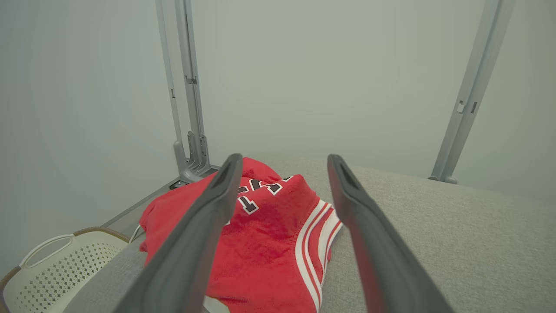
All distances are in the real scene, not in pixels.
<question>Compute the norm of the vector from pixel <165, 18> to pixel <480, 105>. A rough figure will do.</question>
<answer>Approx. 108cm.</answer>
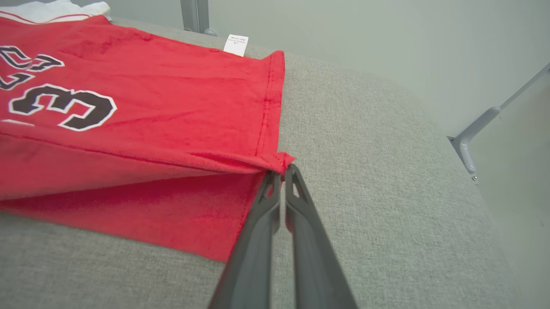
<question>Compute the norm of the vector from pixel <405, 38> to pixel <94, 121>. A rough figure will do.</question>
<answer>Approx. 70cm.</answer>
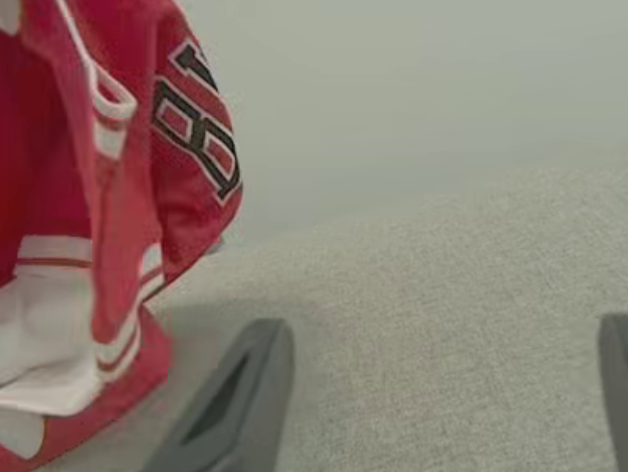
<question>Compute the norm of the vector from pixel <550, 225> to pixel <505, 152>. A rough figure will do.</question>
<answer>Approx. 42cm.</answer>
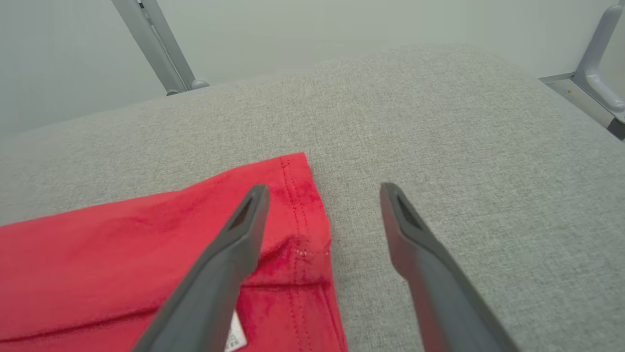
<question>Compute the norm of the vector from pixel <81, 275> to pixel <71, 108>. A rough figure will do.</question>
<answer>Approx. 67cm.</answer>
